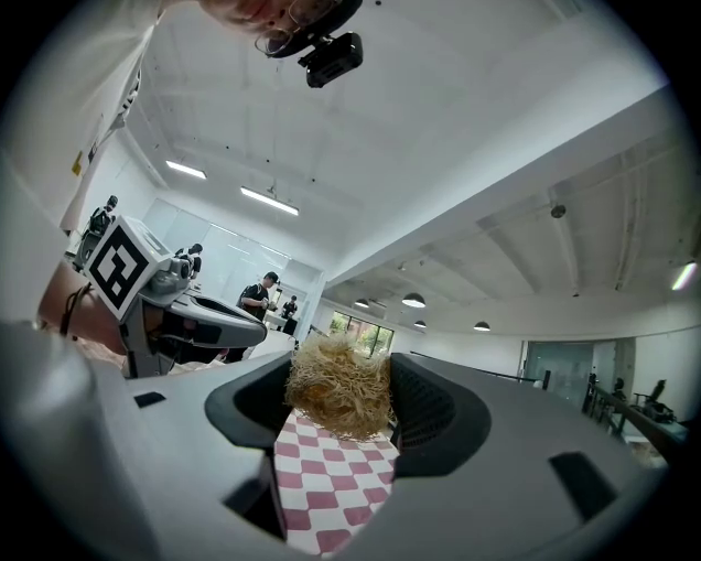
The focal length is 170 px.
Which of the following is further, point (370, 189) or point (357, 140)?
point (370, 189)

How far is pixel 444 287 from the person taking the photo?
508.3cm

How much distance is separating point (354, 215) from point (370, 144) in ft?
5.395

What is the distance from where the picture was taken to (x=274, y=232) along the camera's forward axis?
3737mm

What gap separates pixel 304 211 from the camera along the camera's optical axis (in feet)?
12.699

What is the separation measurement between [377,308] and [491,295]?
4.113m

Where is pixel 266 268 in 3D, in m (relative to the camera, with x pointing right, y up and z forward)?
(-2.004, 0.281, 3.694)

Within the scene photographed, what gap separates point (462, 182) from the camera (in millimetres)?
920

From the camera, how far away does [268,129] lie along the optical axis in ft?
6.853

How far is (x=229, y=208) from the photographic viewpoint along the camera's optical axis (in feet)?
11.169

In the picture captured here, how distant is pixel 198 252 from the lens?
222.3 cm

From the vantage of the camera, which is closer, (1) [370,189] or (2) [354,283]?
(1) [370,189]

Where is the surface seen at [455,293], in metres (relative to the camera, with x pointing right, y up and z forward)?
(3.616, -0.472, 5.217)

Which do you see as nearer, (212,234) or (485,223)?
(485,223)

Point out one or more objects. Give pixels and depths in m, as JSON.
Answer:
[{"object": "scrubber", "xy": [337, 389], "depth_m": 0.071}]

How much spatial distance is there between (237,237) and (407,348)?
24.861 feet

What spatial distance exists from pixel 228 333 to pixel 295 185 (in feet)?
12.783

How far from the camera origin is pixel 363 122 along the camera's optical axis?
180.3cm
